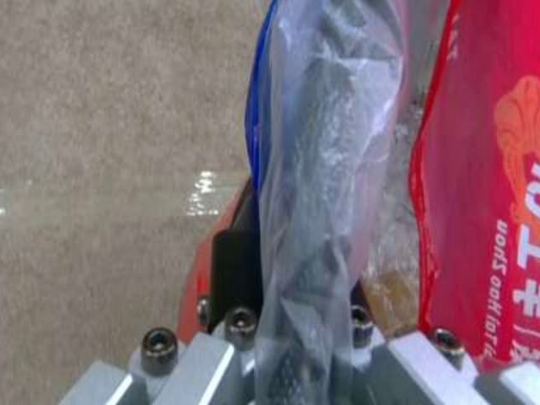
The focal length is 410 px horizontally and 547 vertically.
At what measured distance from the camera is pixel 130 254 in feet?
1.375

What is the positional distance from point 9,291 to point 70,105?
0.582 ft

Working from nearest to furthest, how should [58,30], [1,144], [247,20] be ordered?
1. [1,144]
2. [58,30]
3. [247,20]

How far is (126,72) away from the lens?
1.662ft

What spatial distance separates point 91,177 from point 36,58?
142mm

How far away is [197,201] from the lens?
0.469 meters

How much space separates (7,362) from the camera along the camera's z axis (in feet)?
1.137

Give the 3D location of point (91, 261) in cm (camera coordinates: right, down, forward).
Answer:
(-18.2, 4.5, 40.4)

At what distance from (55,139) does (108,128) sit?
59 millimetres

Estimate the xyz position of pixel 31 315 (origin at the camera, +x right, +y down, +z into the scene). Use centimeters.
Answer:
(-22.6, 8.0, 36.7)

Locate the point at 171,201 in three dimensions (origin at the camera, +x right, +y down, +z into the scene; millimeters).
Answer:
(-112, -1, 458)

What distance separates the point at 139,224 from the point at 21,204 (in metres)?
0.121

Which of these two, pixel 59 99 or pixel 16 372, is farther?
pixel 59 99

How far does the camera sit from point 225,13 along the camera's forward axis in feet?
1.968

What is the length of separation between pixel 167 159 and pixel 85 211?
10.4cm

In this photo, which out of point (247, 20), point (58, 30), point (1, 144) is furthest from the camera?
point (247, 20)

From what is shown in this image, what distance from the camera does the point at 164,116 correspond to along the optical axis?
49.9 centimetres

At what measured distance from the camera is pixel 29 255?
387mm

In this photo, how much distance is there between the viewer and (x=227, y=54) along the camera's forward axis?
0.570m

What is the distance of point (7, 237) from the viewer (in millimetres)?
386

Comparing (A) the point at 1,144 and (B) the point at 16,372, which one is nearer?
(B) the point at 16,372

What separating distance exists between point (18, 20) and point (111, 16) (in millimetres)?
112
